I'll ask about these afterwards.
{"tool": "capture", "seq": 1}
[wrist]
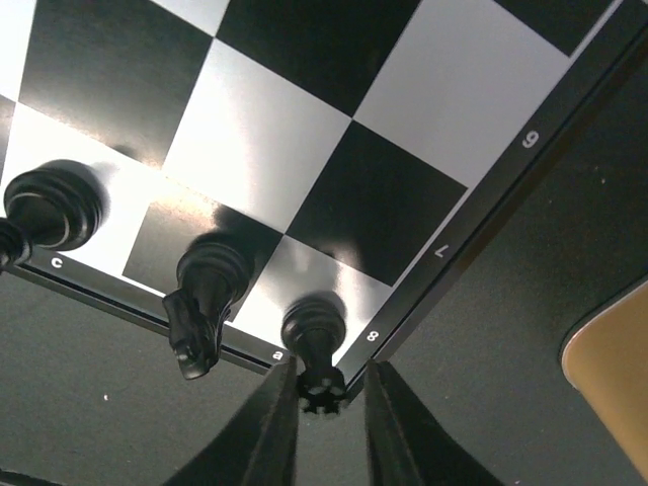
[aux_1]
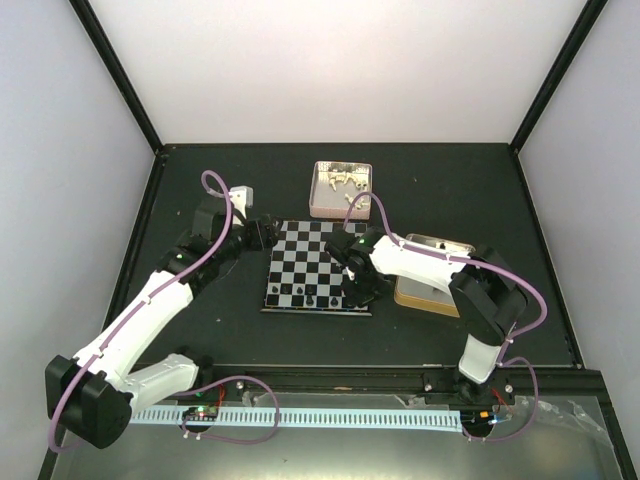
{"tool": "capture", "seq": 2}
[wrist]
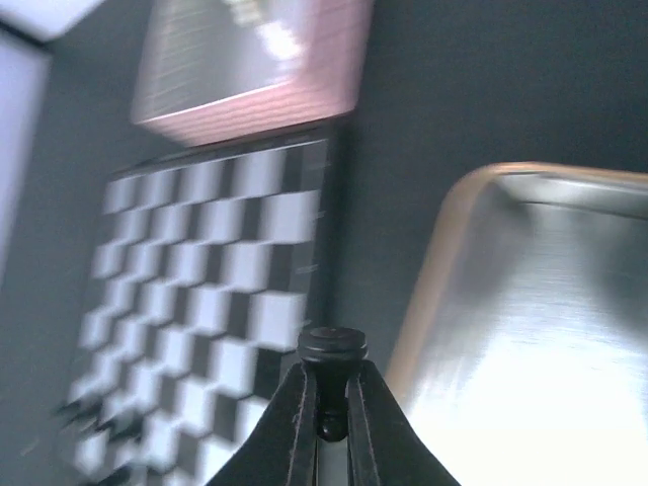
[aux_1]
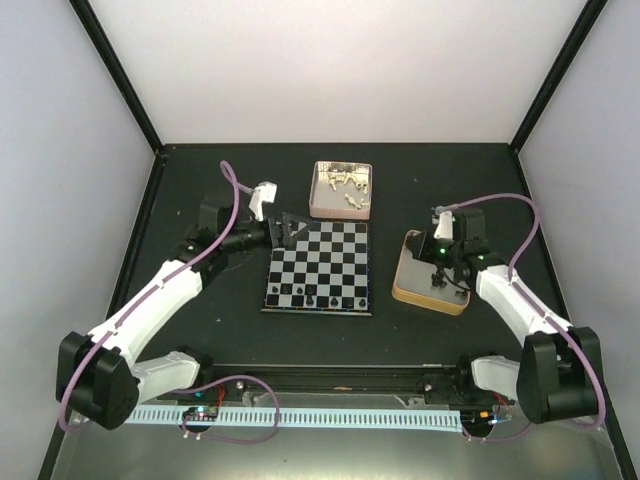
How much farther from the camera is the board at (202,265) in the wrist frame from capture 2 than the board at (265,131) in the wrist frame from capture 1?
20.3 cm
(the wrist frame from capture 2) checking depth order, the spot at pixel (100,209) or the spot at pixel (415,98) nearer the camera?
The spot at pixel (415,98)
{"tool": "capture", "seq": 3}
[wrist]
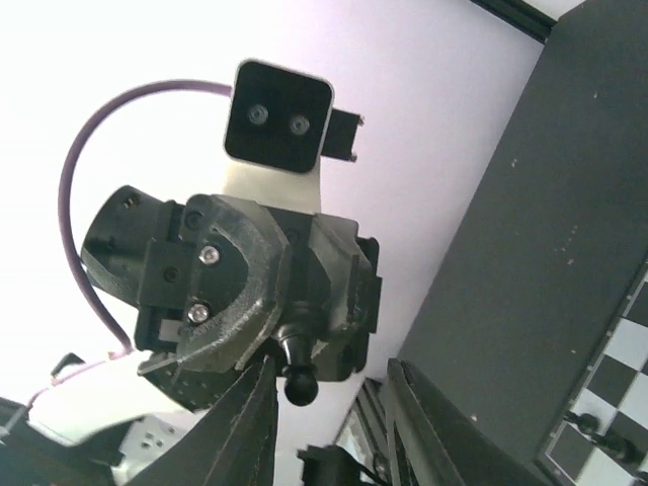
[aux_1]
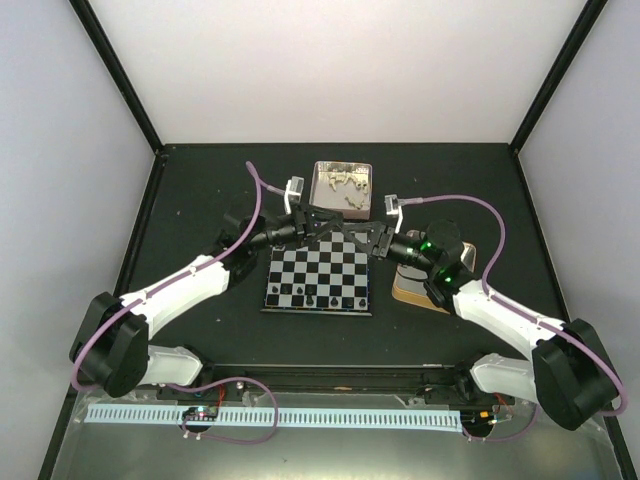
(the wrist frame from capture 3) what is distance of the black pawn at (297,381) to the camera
About 9.2 cm
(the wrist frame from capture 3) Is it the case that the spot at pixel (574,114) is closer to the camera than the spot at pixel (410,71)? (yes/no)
Yes
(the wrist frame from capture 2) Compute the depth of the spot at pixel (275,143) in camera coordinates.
About 26.6 cm
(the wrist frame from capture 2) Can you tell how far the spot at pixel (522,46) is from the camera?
About 19.6 cm
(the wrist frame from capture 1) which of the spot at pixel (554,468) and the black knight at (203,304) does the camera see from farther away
The spot at pixel (554,468)
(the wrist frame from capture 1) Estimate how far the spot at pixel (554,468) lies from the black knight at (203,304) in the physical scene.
About 17.1 cm
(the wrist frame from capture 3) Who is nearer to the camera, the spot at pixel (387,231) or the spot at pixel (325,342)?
The spot at pixel (325,342)
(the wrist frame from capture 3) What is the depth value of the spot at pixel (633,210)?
About 36.1 cm
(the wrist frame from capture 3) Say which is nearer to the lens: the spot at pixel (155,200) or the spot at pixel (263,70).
The spot at pixel (263,70)
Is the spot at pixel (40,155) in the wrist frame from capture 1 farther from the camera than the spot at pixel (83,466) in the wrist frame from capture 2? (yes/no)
No
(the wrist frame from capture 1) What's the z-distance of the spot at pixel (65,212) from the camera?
About 8.5 cm
